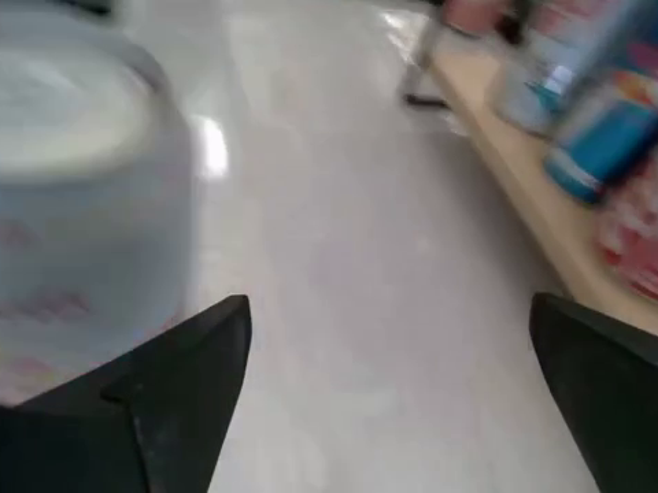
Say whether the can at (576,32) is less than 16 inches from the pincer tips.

Yes.

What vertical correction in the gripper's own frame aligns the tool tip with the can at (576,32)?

Up by 3.2 inches.

